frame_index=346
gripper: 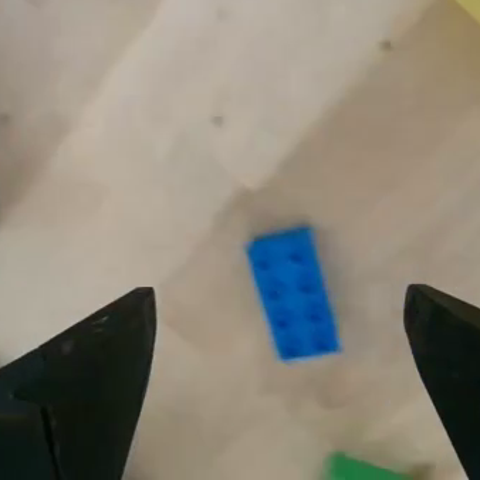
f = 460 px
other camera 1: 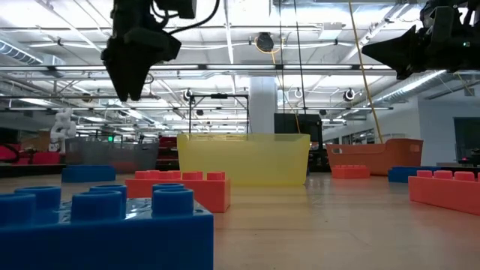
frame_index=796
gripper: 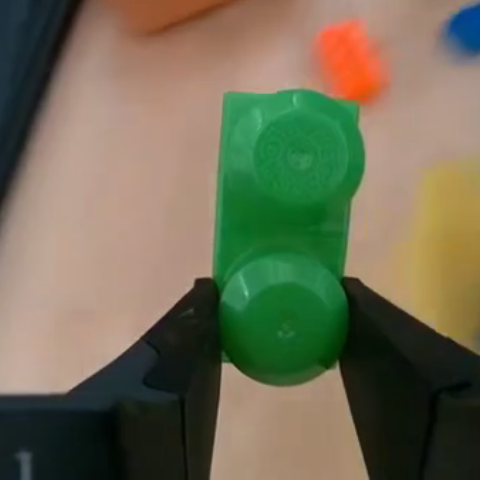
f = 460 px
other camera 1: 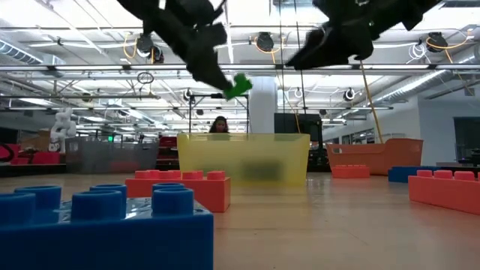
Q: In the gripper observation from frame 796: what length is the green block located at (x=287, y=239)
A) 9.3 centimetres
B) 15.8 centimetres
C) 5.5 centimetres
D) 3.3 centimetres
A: C
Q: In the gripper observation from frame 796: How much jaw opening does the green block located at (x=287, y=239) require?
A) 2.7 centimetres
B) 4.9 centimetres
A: A
